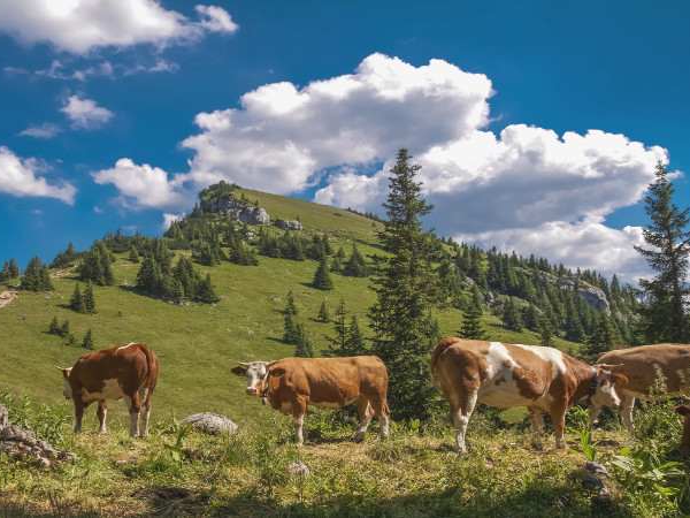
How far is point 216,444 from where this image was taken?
34.1ft

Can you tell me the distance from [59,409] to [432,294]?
27.3 m

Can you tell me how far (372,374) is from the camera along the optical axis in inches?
568

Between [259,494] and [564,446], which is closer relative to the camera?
[259,494]

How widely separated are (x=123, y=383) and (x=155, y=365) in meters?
1.00

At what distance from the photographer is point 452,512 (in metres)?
7.70

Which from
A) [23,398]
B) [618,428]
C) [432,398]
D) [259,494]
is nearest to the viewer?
[259,494]

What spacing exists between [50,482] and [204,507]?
239cm

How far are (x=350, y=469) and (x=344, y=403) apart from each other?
4693 millimetres

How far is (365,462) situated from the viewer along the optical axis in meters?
10.1

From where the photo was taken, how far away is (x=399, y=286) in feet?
112

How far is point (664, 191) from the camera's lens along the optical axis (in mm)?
39712

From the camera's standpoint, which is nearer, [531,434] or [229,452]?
[229,452]

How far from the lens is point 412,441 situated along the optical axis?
1146 cm

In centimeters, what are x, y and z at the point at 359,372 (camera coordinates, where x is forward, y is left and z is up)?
(1433, -34, -287)

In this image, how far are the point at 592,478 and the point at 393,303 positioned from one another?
82.3 ft

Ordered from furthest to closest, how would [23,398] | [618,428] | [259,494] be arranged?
1. [618,428]
2. [23,398]
3. [259,494]

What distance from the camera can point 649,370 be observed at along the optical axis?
44.6 feet

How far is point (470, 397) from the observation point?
35.6ft

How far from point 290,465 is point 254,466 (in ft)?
1.89

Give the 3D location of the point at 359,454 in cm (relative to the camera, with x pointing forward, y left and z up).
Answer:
(1091, -26, -376)

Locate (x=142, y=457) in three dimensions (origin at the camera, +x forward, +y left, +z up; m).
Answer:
(9.96, 3.71, -3.63)

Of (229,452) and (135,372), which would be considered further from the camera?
(135,372)
